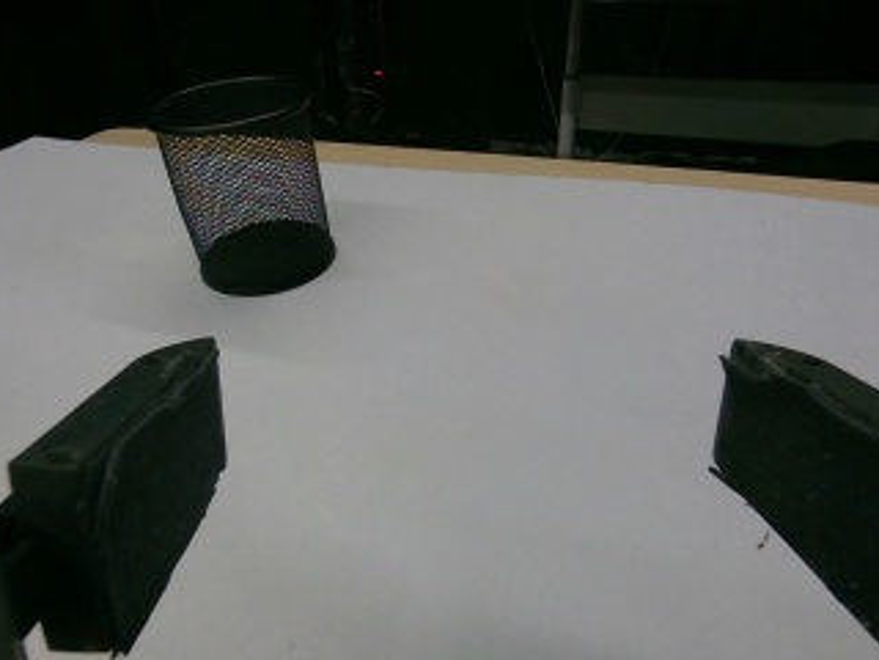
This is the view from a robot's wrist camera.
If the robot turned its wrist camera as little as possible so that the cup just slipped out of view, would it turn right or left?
right
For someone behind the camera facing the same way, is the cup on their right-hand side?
no
